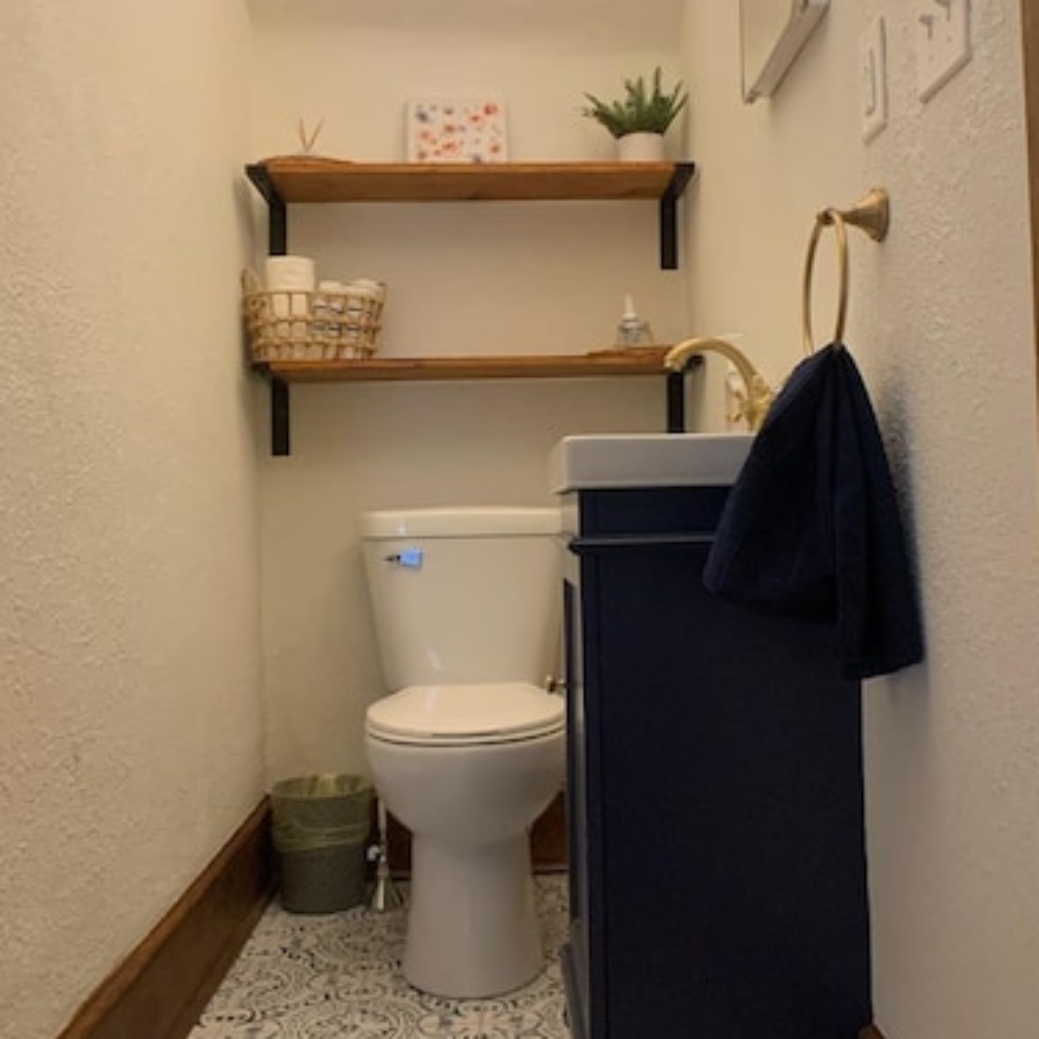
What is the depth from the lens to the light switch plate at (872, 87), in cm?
122.4
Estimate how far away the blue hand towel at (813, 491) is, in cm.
116.8
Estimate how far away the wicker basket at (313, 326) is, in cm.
231.8
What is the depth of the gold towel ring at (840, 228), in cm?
121.8
